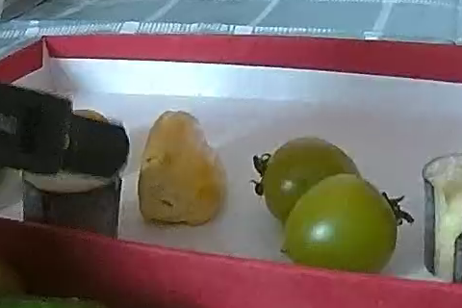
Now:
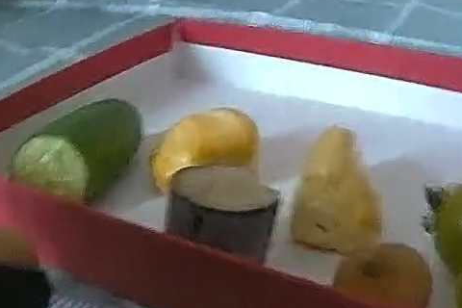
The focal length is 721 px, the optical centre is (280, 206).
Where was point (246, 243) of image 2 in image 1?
[91, 220]
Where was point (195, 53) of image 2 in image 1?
[64, 66]
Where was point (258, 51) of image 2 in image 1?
[118, 56]
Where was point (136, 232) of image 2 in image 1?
out of view
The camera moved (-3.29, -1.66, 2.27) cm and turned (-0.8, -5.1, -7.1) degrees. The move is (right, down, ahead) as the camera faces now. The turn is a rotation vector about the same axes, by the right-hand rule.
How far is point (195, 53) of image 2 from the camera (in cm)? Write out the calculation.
Same point in image 1: (64, 66)
Lens distortion: too large to triangulate
Depth by eye ≈ 39.9 cm
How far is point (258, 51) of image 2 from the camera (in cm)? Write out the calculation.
Same point in image 1: (118, 56)
Lens distortion: too large to triangulate
Depth by eye ≈ 38.5 cm
